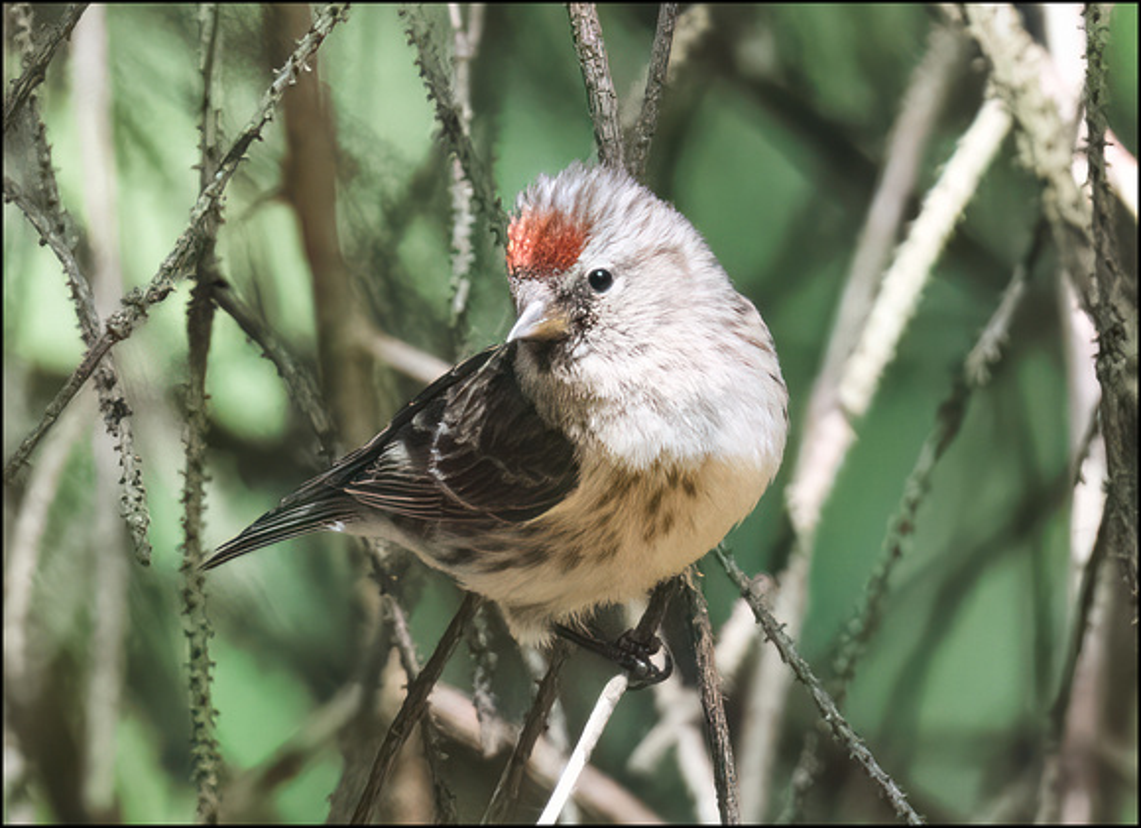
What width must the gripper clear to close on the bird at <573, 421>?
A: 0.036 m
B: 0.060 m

B

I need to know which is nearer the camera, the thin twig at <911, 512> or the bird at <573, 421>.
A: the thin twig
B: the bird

B

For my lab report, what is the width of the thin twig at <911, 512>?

0.004 m

